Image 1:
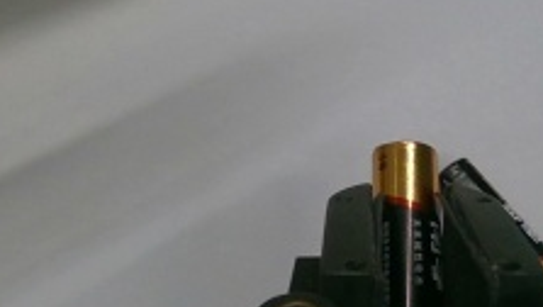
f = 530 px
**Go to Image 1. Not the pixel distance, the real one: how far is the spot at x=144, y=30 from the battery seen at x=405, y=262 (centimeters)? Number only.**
13.6

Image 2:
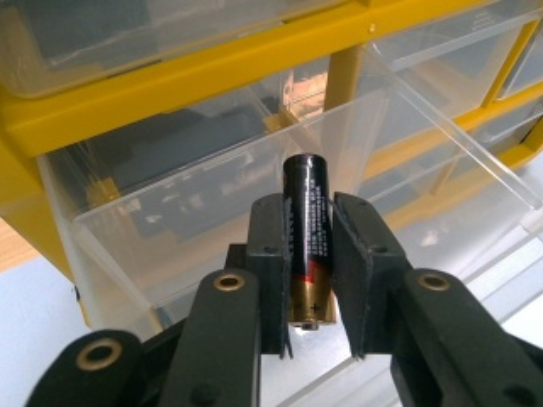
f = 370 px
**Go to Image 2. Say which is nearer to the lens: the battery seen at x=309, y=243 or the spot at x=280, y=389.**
battery seen at x=309, y=243

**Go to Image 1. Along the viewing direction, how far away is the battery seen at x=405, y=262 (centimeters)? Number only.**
8.7

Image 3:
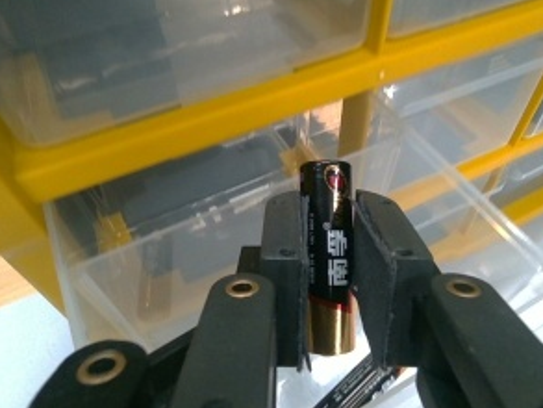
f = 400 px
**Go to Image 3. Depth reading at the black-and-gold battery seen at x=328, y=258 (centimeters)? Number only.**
9.2

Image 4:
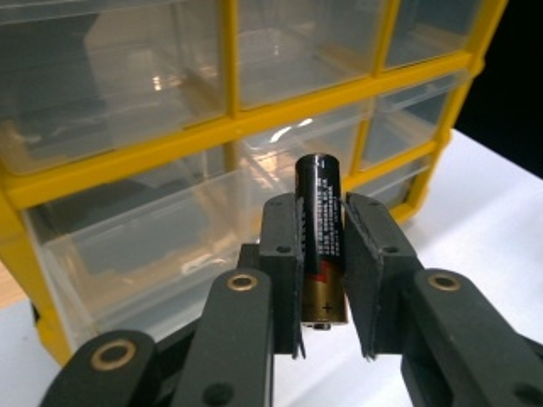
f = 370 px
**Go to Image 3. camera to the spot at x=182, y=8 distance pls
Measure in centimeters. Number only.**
10.8

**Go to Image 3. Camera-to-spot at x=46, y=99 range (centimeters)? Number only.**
10.6

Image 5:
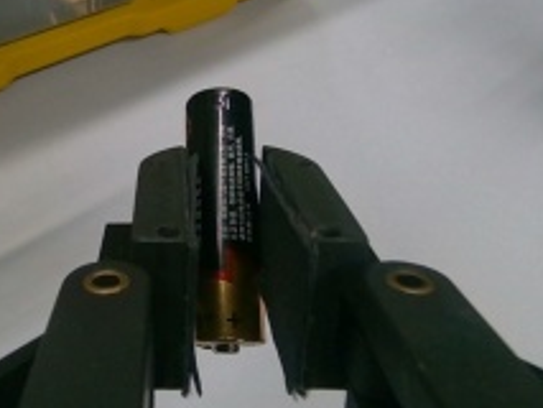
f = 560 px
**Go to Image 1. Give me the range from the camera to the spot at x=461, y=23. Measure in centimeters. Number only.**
18.8

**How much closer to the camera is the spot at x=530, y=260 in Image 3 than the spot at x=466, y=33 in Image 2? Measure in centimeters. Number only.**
5.2

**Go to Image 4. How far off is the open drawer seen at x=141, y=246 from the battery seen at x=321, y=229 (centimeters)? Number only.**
14.8

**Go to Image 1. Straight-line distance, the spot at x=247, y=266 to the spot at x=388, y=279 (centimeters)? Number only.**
6.4

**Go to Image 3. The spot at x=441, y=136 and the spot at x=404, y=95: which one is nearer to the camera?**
spot at x=404, y=95

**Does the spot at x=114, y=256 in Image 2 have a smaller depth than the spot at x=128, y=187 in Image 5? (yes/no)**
yes

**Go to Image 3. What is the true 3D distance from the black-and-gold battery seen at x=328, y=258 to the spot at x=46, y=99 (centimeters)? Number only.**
8.3

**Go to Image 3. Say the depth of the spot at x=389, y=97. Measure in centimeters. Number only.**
15.2

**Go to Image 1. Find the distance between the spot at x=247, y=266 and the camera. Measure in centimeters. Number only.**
14.4

